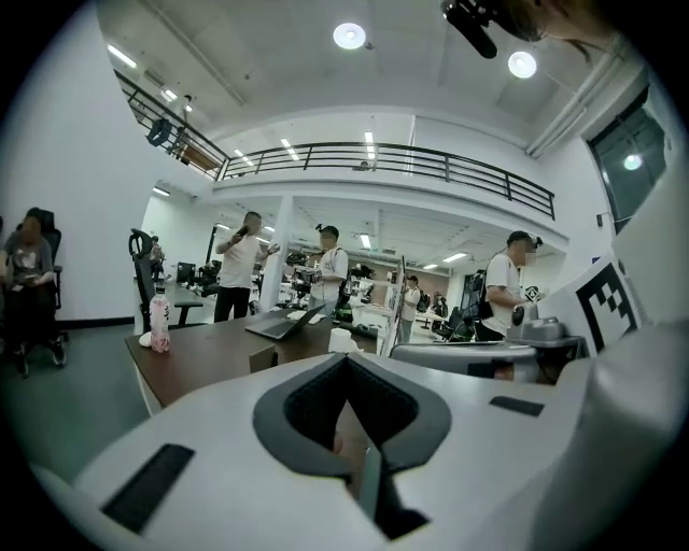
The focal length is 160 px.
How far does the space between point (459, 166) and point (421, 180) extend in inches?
42.19

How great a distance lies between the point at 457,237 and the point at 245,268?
4088mm

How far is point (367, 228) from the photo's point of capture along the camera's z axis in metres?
4.334

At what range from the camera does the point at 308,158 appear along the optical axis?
9.120 ft

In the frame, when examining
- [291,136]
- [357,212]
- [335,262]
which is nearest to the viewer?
[335,262]

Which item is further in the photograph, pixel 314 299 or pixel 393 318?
pixel 393 318

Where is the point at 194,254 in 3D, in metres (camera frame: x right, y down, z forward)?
(-4.378, -0.583, 3.713)

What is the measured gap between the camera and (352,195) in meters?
2.360

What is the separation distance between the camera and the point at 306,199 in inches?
104.57

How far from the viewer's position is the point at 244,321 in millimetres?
834

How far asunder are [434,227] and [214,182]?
206.44 inches

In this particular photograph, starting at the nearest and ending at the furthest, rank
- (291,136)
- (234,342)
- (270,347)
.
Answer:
(270,347) → (234,342) → (291,136)

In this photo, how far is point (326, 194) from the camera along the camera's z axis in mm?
2440

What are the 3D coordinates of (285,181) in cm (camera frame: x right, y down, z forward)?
(-105.1, -166.2, 256.9)

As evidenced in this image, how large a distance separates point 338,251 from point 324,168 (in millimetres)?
2077

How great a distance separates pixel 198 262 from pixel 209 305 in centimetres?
203.4

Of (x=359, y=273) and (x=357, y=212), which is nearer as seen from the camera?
(x=359, y=273)

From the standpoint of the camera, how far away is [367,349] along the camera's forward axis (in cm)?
81.4

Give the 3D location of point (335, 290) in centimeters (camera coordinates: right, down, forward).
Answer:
(-11.4, 18.5, 191.4)

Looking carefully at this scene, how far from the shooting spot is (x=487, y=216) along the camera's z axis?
2.020 meters

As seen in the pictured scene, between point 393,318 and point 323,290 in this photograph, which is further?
point 393,318

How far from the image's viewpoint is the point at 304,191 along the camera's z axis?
8.280 feet

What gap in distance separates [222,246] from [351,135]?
17.045 feet
